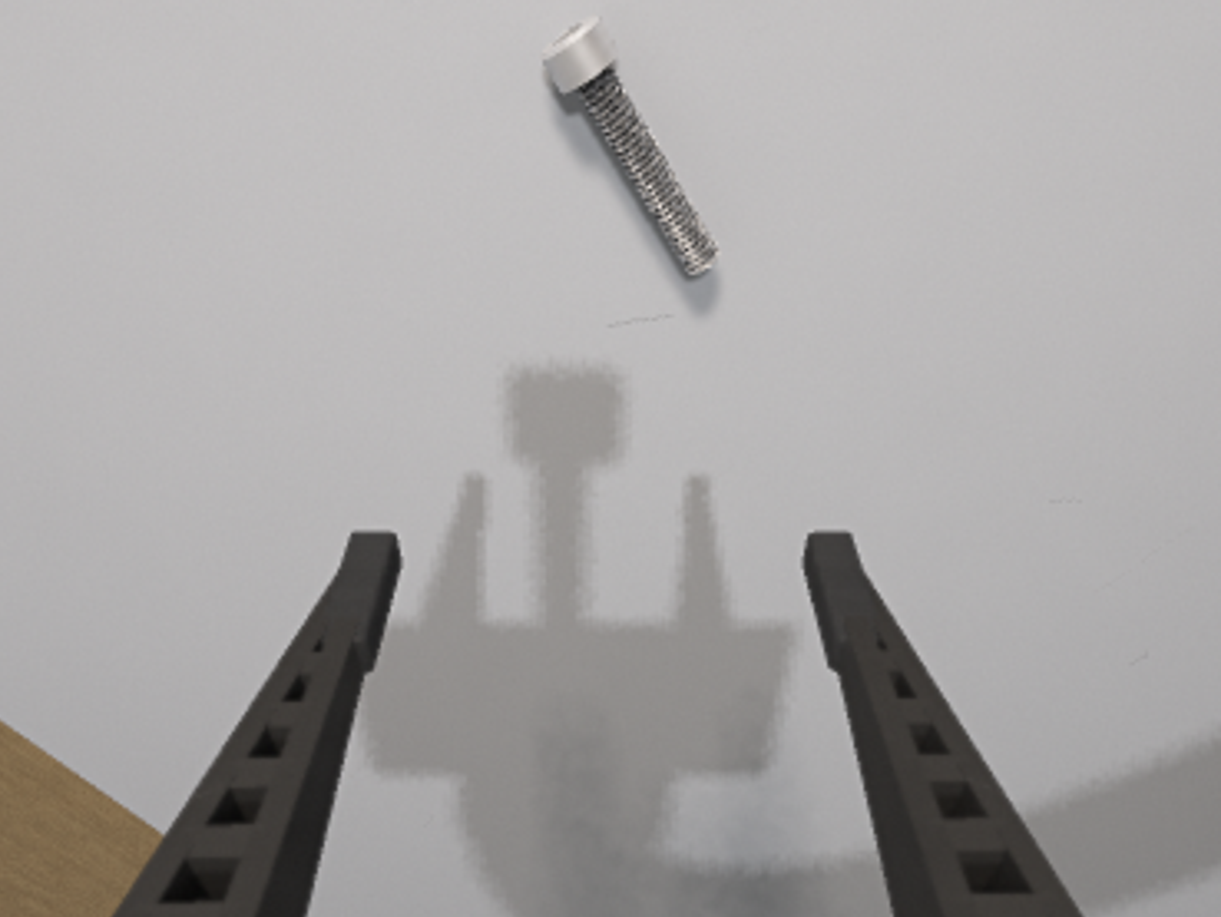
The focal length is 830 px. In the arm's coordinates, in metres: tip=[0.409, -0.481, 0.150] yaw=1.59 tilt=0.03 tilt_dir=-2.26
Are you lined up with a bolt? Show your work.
Bolt: at (627, 134)
Spot straight below the gripper: (615, 230)
Error right in the image: about 0.003 m
Error up in the image: about 0.027 m
Image right, in the arm's axes = (cos(yaw), sin(yaw)) = (cos(1.59), sin(1.59)) = (-0.019, 1.000)
Image up, in the arm's axes = (-sin(yaw), cos(yaw)) = (-1.000, -0.019)
Move = error right * image right + error up * image up = 0.003 * (-0.019, 1.000) + 0.027 * (-1.000, -0.019) = (-0.027, 0.002) m
New position = tip + move = (0.409, -0.481) + (-0.027, 0.002) = (0.382, -0.479) m
Length of the move = sqrt((-0.027)^2 + 0.002^2) = 0.027 m
Lined up (within 0.02 m)? 0.027 >= 0.02, so no
